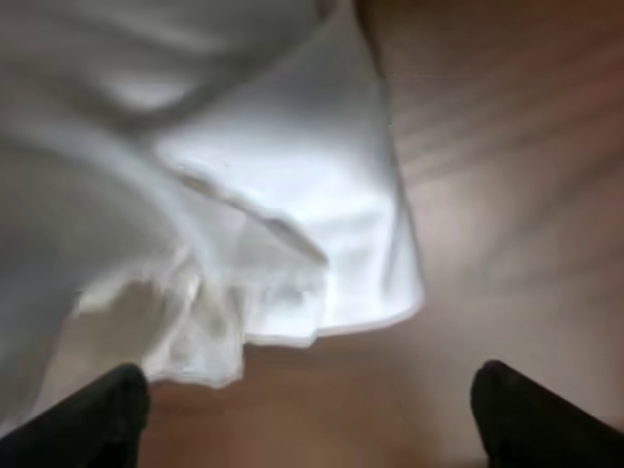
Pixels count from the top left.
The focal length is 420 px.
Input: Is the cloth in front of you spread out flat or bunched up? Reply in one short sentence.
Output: It is bunched up in loose folds and layers.
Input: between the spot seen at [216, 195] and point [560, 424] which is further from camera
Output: the spot seen at [216, 195]
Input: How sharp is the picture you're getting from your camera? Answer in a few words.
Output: Blurry and soft
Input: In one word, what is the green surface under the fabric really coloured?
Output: Brown
